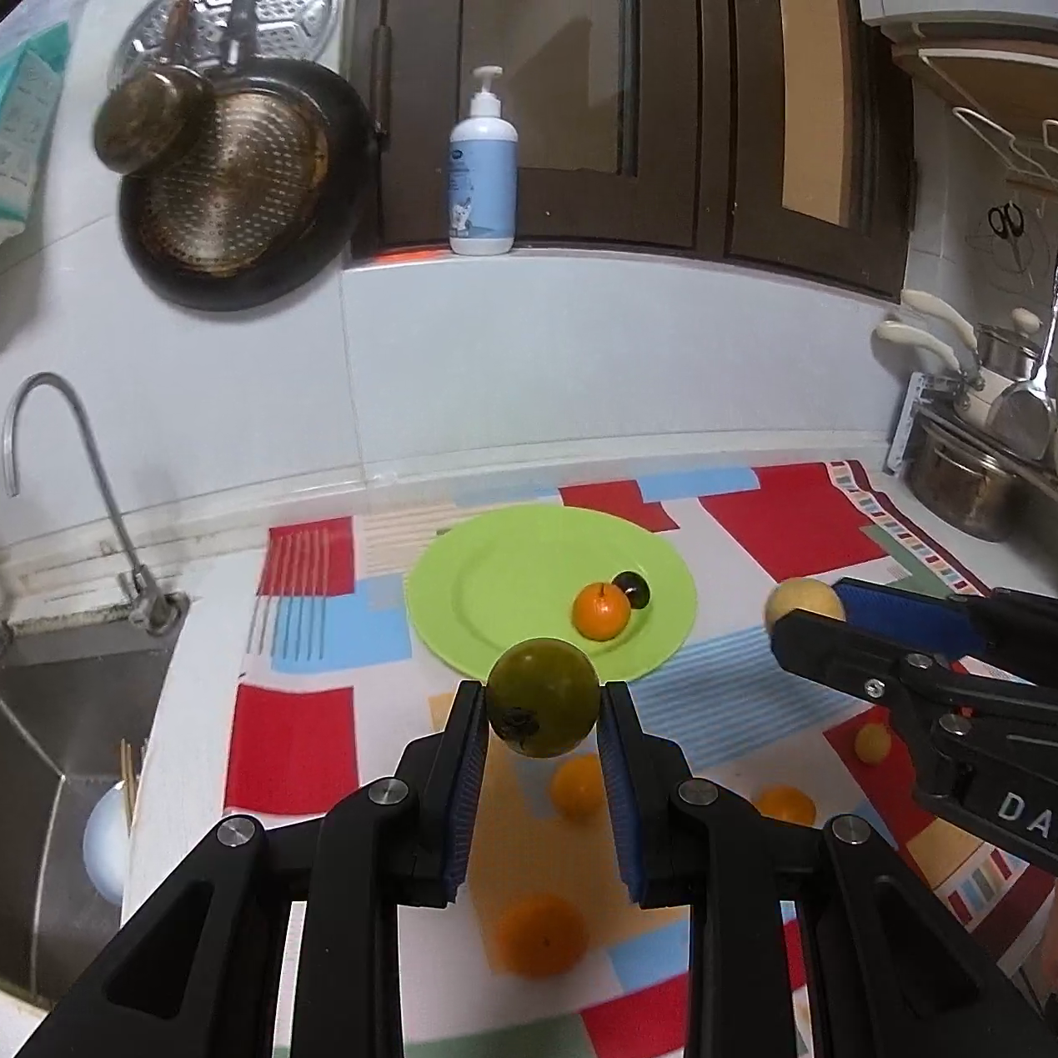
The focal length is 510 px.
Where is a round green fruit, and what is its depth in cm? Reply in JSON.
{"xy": [542, 705], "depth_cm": 10.4}
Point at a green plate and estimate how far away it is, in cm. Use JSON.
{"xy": [482, 599], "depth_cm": 38.9}
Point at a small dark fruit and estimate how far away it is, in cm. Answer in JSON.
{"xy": [634, 589], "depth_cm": 37.3}
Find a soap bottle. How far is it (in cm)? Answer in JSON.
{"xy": [482, 167], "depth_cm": 33.0}
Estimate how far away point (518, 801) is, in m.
0.26
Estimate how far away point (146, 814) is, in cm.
22.0
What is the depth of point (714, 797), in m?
0.07
